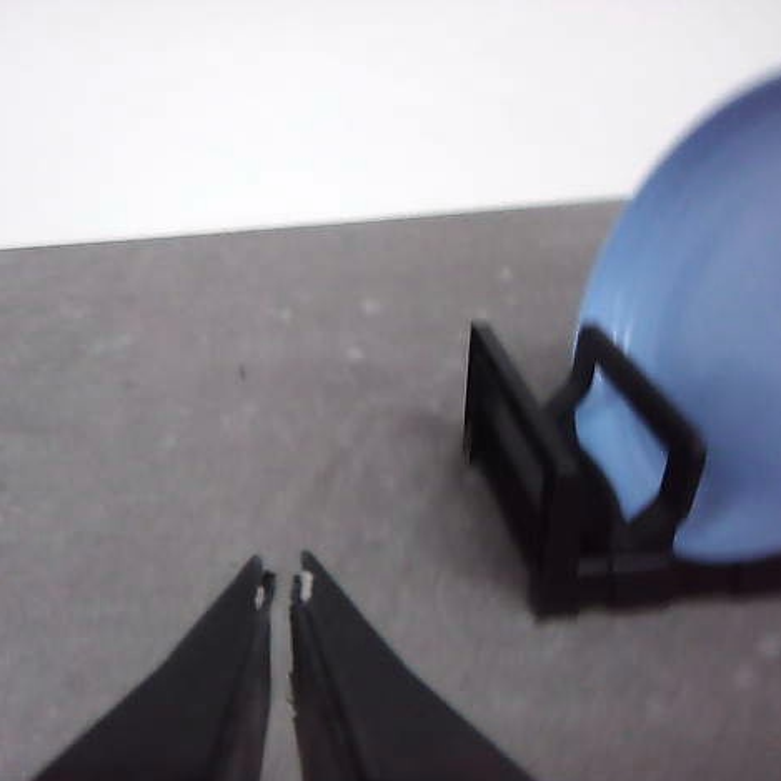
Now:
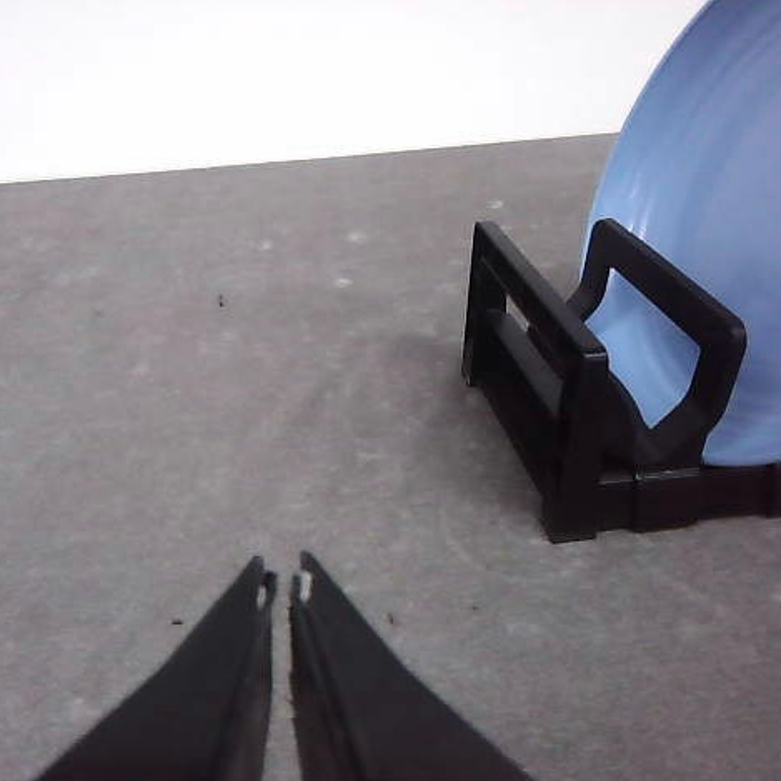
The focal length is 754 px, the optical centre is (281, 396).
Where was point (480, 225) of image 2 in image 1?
[475, 326]
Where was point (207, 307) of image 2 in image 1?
[230, 378]
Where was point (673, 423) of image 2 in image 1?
[646, 519]
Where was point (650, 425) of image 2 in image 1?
[626, 518]
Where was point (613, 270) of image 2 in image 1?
[599, 364]
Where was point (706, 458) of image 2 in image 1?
[677, 553]
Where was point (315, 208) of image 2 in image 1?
[333, 276]
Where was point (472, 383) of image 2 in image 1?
[470, 462]
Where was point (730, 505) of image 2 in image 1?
[700, 591]
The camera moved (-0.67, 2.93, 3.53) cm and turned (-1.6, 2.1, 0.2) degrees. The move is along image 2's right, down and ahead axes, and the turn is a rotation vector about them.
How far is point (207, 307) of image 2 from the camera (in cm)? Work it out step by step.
Match in image 1: (230, 378)
Lens distortion: small
Corrected for the turn = (230, 378) rotated by (1.6, -2.1, -0.2) degrees = (202, 357)
Disparity in y = 357 - 307 = 50 px
Pixels from centre = 357 - 396 = -39 px
Depth = (focal length * move down - pixels from centre * move ahead) / disparity = (754 * 2.93 - (-39) * 3.53) / 50 = (2209.22 - (-137.67)) / 50 = 2346.89 / 50 = 46.9 cm
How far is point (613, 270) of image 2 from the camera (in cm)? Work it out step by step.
Match in image 1: (599, 364)
Lens distortion: small
Corrected for the turn = (599, 364) rotated by (1.6, -2.1, -0.2) degrees = (567, 342)
Disparity in y = 342 - 270 = 72 px
Pixels from centre = 342 - 396 = -54 px
Depth = (focal length * move down - pixels from centre * move ahead) / disparity = (754 * 2.93 - (-54) * 3.53) / 72 = (2209.22 - (-190.62)) / 72 = 2399.84 / 72 = 33.3 cm
